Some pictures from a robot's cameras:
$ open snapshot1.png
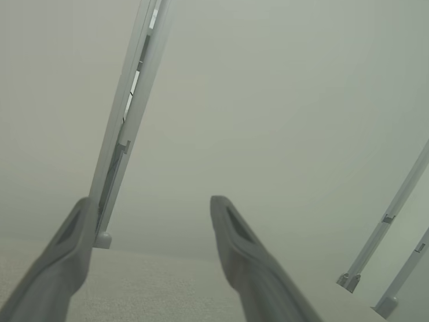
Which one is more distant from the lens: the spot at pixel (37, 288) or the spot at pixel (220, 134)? the spot at pixel (220, 134)
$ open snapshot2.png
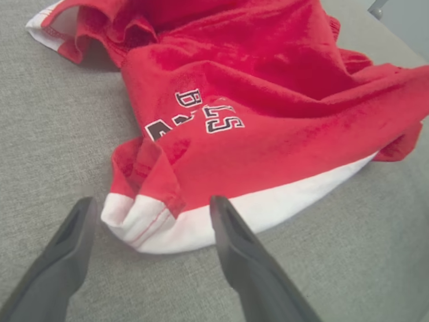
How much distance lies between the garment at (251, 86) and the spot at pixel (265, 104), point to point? ~1.6 centimetres
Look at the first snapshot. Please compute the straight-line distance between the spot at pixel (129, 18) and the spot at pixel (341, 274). ~116.2 centimetres
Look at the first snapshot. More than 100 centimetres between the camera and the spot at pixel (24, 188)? no
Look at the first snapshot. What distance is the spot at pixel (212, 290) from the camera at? ~44.9 centimetres
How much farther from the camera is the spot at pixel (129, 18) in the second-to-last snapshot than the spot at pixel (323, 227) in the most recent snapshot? 37.4 centimetres
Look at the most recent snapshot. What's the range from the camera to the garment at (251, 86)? ~19.8 centimetres
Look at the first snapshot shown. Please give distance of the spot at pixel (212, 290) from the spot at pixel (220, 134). ~43.3 centimetres
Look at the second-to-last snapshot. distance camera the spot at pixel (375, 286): ~115.1 centimetres
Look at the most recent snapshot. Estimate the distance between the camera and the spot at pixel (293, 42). ~22.9 centimetres
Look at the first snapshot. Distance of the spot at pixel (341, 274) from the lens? ~117.4 centimetres
